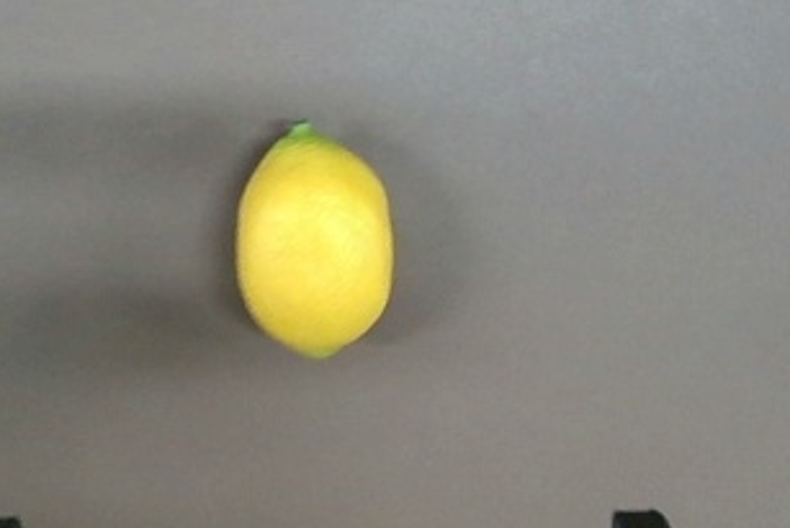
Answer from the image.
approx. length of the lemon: 0.087 m
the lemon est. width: 0.059 m
